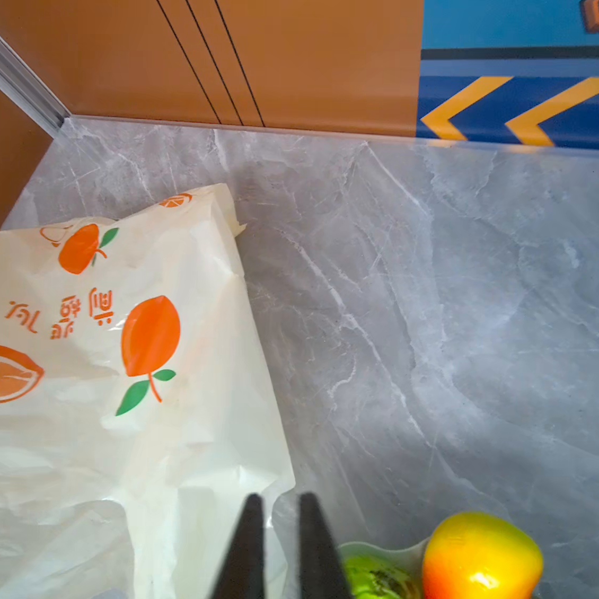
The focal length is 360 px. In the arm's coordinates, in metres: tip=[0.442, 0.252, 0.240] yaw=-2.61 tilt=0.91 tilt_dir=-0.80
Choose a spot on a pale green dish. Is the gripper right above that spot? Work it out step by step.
Pale green dish: pixel (406, 557)
Where the gripper would land: (361, 485)
Offset right in the image ≈ 0.029 m
Offset up in the image ≈ -0.036 m
Image right, in the arm's axes = (cos(yaw), sin(yaw)) = (cos(-2.61), sin(-2.61)) = (-0.862, -0.507)
Image up, in the arm's axes = (-sin(yaw), cos(yaw)) = (0.507, -0.862)
Move = offset right × image right + offset up × image up = 0.029 × (-0.862, -0.507) + (-0.036) × (0.507, -0.862) = (-0.043, 0.016) m
Goal = tip + move = (0.442, 0.252) + (-0.043, 0.016) = (0.399, 0.268) m
Distance to move = √((-0.043)² + 0.016²) = 0.046 m
Lined up (within 0.02 m)? 0.046 ≥ 0.02, so no
